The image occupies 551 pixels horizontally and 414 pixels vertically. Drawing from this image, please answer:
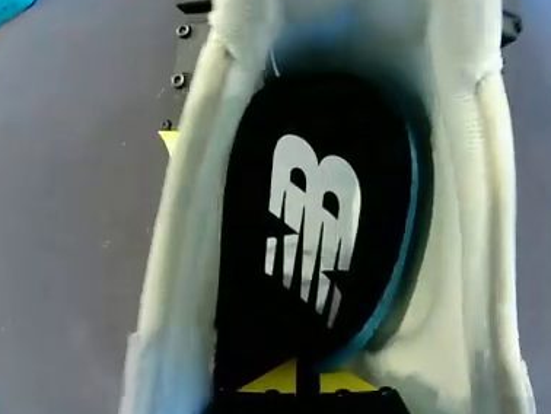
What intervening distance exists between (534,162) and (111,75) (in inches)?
10.10

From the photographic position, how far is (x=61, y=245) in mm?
150

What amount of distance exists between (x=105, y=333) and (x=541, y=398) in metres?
0.267

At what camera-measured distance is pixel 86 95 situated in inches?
6.36

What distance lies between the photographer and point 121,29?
6.55 inches

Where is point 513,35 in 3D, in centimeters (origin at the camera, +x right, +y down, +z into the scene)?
(8.0, -6.4, 7.1)

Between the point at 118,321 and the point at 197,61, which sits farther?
the point at 118,321

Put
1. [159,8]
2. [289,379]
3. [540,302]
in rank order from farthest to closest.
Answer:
[159,8] → [540,302] → [289,379]

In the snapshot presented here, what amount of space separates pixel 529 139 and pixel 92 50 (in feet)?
0.932

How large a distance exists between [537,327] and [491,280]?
13.5cm

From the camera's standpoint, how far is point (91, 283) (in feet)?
0.476

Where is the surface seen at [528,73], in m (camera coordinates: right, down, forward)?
(0.158, -0.094, 0.136)

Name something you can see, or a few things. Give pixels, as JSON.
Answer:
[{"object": "black insole", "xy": [312, 220]}]

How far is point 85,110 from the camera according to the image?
16.0cm

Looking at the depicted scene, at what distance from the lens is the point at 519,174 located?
0.425 ft

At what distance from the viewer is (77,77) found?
0.541ft

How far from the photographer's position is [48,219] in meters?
0.153
